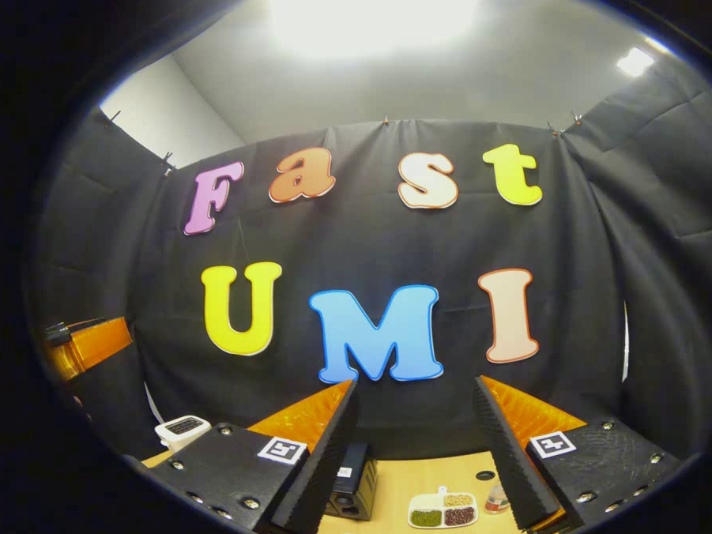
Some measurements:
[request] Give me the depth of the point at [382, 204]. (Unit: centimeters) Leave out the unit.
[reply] 73.6
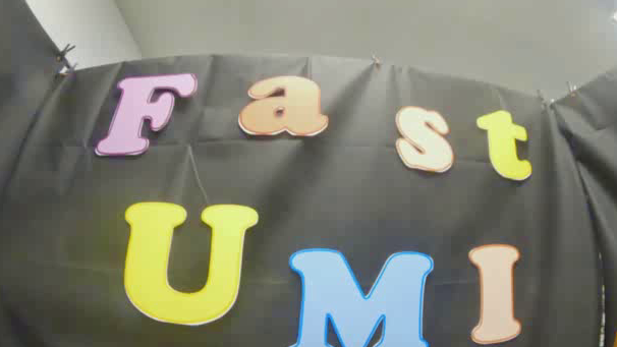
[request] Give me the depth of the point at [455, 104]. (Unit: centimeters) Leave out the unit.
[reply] 105.0
